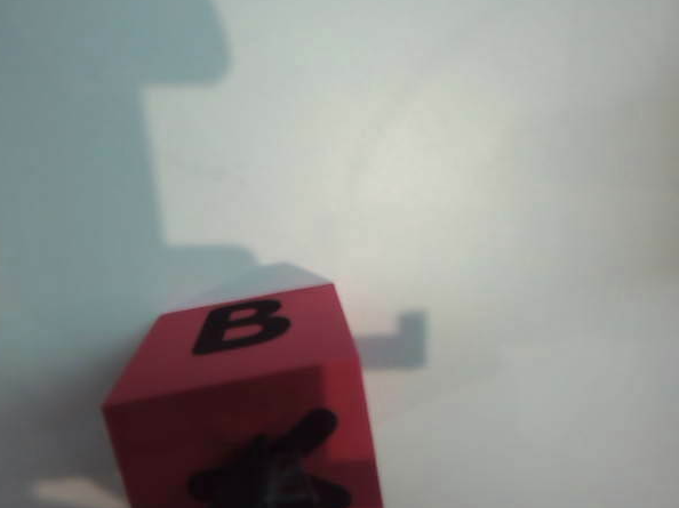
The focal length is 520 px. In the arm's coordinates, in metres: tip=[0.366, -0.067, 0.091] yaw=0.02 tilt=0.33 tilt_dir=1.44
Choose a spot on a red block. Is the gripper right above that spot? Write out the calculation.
Red block: at (223, 373)
Spot straight below the gripper: (274, 428)
Error right in the image ≈ -0.011 m
Error up in the image ≈ 0.009 m
Image right, in the arm's axes = (cos(yaw), sin(yaw)) = (cos(0.02), sin(0.02)) = (1.000, 0.020)
Image up, in the arm's axes = (-sin(yaw), cos(yaw)) = (-0.020, 1.000)
Move = error right × image right + error up × image up = -0.011 × (1.000, 0.020) + 0.009 × (-0.020, 1.000) = (-0.011, 0.009) m
Target = tip + move = (0.366, -0.067) + (-0.011, 0.009) = (0.355, -0.058) m
Length of the move = √((-0.011)² + 0.009²) = 0.014 m
Lined up (within 0.02 m)? 0.014 < 0.02, so yes
